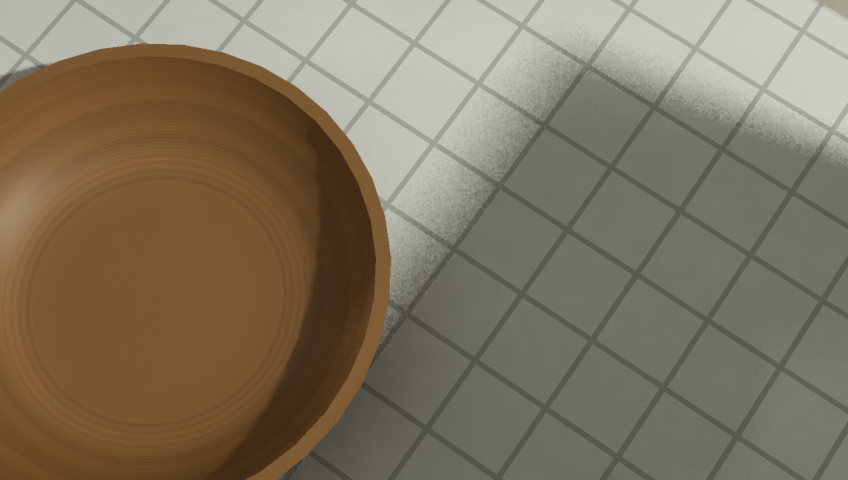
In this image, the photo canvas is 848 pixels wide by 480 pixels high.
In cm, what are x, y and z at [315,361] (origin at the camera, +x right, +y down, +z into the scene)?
(-2.2, 2.5, 26.9)

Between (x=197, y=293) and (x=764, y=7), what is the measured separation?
144 mm

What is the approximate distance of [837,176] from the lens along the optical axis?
0.292 meters

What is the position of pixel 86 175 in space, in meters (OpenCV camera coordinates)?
(-0.073, -0.014, 0.287)

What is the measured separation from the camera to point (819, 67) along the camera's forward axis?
0.300m

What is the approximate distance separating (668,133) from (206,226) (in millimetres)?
104

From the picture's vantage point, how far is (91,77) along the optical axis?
27.9 cm

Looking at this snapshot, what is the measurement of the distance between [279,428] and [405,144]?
0.234 feet

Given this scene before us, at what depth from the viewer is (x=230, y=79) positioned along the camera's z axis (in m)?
0.278

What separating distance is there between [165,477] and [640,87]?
13.4 cm

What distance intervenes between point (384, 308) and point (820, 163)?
10.6 centimetres

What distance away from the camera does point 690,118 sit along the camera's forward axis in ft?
0.972

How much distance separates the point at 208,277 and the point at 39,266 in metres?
0.036

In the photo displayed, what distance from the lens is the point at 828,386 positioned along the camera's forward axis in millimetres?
277

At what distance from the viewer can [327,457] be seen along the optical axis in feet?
0.895

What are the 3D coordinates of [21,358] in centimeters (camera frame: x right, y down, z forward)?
(-8.3, 2.5, 27.5)

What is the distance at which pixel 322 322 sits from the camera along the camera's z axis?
27.3cm

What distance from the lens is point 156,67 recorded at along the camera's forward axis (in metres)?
0.279
